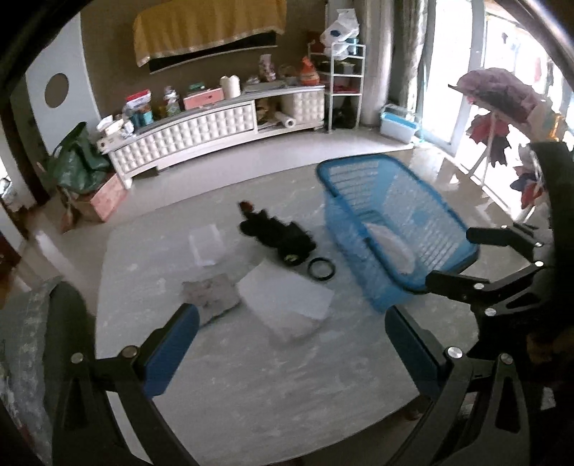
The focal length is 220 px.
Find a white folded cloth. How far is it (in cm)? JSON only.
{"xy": [287, 298], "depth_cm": 29.3}
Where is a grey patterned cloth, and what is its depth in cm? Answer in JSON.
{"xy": [212, 296], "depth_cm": 32.9}
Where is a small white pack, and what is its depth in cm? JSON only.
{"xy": [206, 244], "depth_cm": 38.8}
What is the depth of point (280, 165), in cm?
134.2
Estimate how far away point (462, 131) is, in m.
1.23
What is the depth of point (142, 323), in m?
0.30
